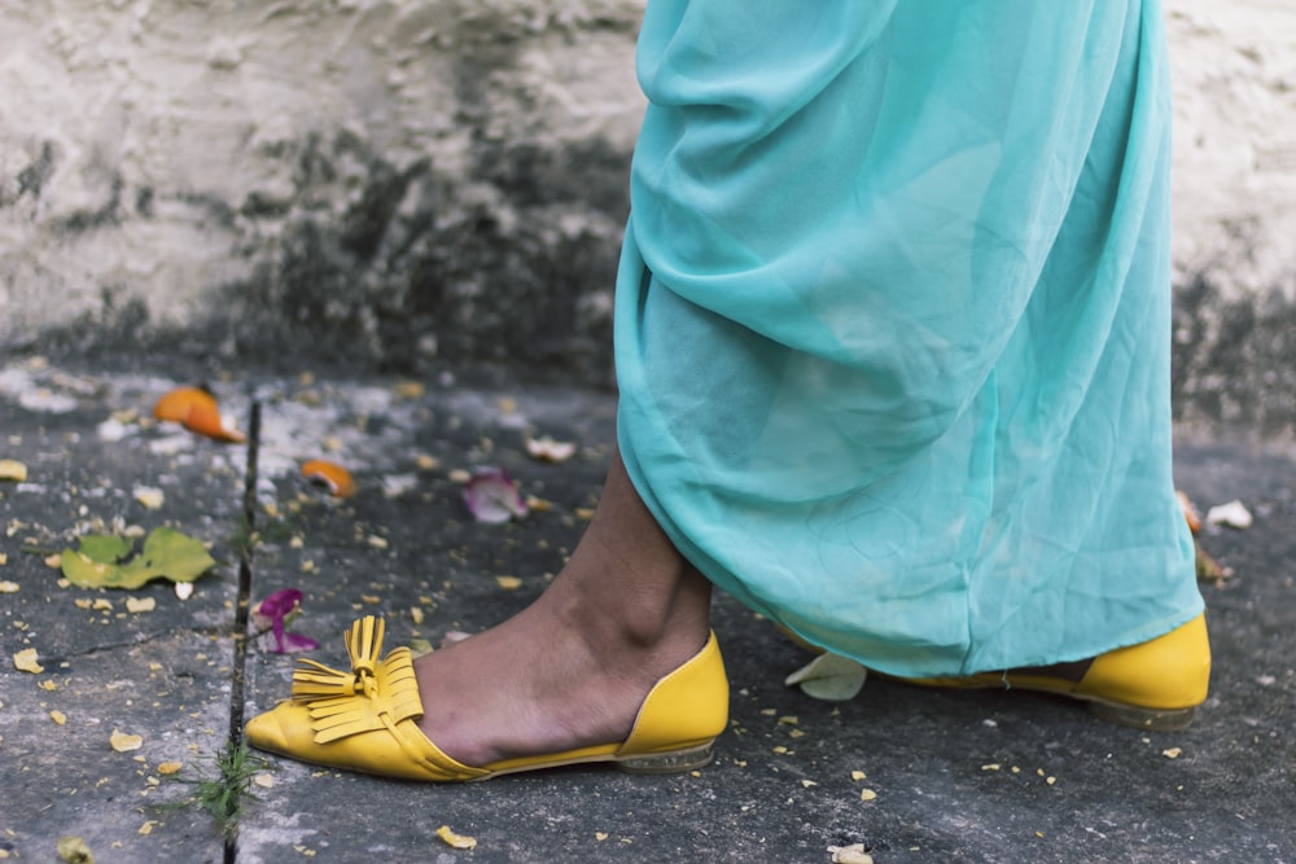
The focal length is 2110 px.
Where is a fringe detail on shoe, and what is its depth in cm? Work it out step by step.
Pixel: (359, 687)
Endpoints: (310, 709), (412, 662)
Size in pixels = sqrt((412 - 310)^2 + (709 - 662)^2) = 112 px
Actual size ≈ 6.0 cm
Depth = focal length * actual size / size in pixels = 2110 * 6.0 / 112 = 113.0 cm
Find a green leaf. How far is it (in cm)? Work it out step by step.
Pixel: (140, 568)
Endpoints: (62, 569), (209, 555)
Size in pixels = sqrt((209 - 62)^2 + (569 - 555)^2) = 148 px
Actual size ≈ 9.0 cm
Depth = focal length * actual size / size in pixels = 2110 * 9.0 / 148 = 128.3 cm
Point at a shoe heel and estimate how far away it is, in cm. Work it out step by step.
Pixel: (1143, 716)
Endpoints: (1089, 710), (1191, 722)
Size in pixels = sqrt((1191 - 1089)^2 + (722 - 710)^2) = 103 px
Actual size ≈ 6.0 cm
Depth = focal length * actual size / size in pixels = 2110 * 6.0 / 103 = 122.9 cm
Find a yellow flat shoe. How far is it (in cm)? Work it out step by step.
Pixel: (402, 748)
Endpoints: (250, 720), (725, 724)
Size in pixels = sqrt((725 - 250)^2 + (724 - 720)^2) = 475 px
Actual size ≈ 25.2 cm
Depth = focal length * actual size / size in pixels = 2110 * 25.2 / 475 = 111.9 cm
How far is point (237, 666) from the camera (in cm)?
119.7
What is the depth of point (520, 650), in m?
1.136
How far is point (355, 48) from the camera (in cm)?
158.4
